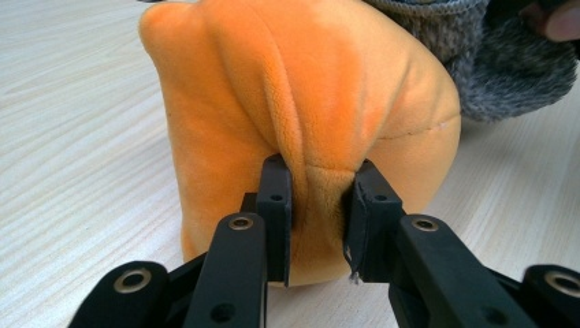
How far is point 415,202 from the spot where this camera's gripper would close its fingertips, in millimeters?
44

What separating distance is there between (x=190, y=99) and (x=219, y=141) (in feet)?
0.055

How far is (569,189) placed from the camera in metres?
0.198

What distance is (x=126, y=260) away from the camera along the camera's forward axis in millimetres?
143

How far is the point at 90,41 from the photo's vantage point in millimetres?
258

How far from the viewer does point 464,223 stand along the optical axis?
174 millimetres

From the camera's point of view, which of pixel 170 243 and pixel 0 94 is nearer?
pixel 170 243

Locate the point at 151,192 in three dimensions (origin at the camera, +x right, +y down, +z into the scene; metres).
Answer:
(-0.079, 0.016, 0.168)

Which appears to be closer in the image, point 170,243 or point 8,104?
point 170,243

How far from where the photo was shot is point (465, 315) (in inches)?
1.82

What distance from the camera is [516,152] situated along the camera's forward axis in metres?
0.217

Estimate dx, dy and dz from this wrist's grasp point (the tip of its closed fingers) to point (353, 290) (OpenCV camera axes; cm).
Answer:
(2.1, 5.4, 3.1)

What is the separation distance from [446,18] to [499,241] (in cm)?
12.5

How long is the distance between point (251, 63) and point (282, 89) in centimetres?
1.6

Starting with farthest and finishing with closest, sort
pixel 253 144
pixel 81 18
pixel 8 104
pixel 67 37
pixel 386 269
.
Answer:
pixel 81 18
pixel 67 37
pixel 8 104
pixel 253 144
pixel 386 269

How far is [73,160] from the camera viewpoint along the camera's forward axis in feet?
0.579

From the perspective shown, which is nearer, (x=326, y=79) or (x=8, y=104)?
(x=326, y=79)

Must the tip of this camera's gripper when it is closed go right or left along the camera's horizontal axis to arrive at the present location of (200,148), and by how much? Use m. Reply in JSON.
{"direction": "left", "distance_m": 0.041}

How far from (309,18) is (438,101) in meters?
0.058

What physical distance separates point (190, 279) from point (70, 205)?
0.434 ft

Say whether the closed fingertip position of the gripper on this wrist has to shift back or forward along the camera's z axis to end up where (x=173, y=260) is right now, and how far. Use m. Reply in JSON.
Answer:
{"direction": "forward", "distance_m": 0.031}

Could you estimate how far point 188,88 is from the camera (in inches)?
3.84

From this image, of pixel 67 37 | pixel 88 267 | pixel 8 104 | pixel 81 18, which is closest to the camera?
pixel 88 267

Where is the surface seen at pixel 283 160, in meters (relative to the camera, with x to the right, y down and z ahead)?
(-0.002, -0.001, 0.095)

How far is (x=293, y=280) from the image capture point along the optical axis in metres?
0.116

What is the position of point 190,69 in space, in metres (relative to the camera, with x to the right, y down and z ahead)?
(-0.032, -0.031, 0.095)

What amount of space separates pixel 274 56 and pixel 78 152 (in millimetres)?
154
